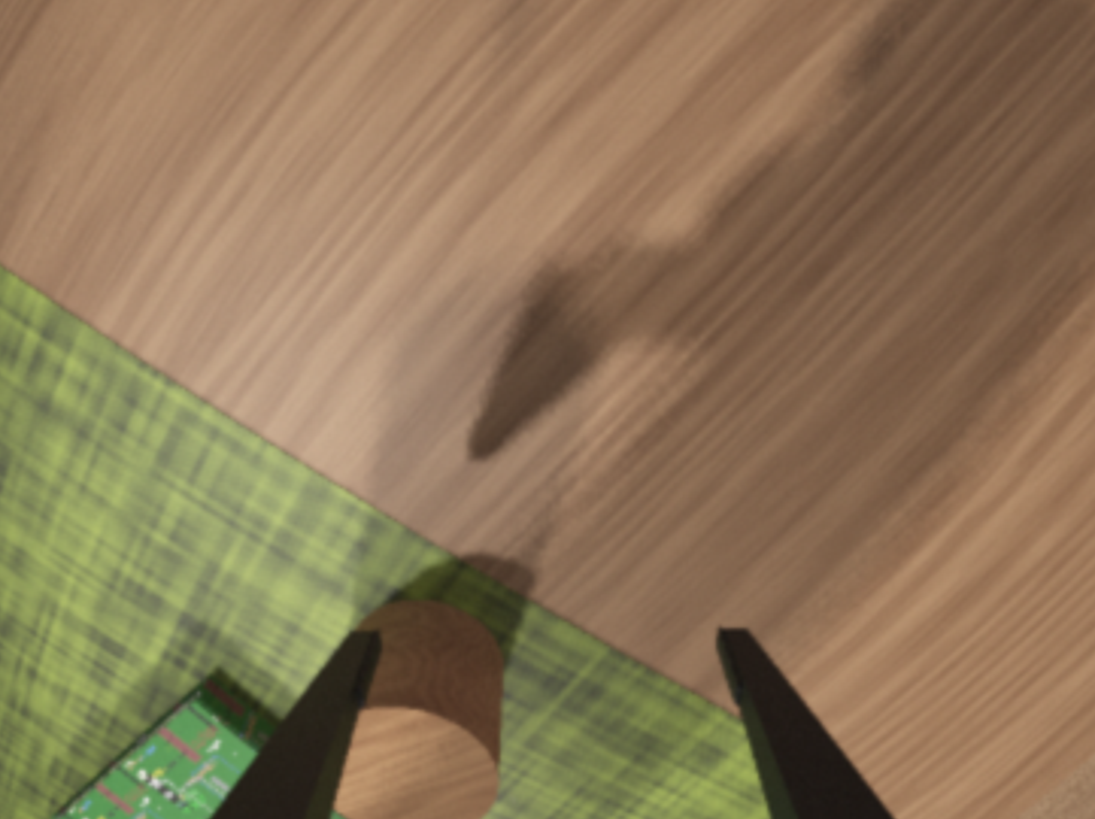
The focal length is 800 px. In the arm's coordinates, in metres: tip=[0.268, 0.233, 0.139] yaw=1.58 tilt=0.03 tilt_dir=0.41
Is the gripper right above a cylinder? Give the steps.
Cylinder: pixel (426, 726)
Spot straight below the gripper: (545, 514)
Offset right in the picture ≈ -0.030 m
Offset up in the picture ≈ -0.034 m
Picture right, in the arm's axes = (cos(yaw), sin(yaw)) = (cos(1.58), sin(1.58)) = (-0.009, 1.000)
Picture up, in the arm's axes = (-sin(yaw), cos(yaw)) = (-1.000, -0.009)
Move = offset right * picture right + offset up * picture up = -0.030 * (-0.009, 1.000) + (-0.034) * (-1.000, -0.009) = (0.034, -0.030) m
New position = tip + move = (0.268, 0.233) + (0.034, -0.030) = (0.302, 0.203) m
Length of the move = sqrt(0.034^2 + (-0.030)^2) = 0.045 m
Lined up (within 0.02 m)? 0.045 >= 0.02, so no
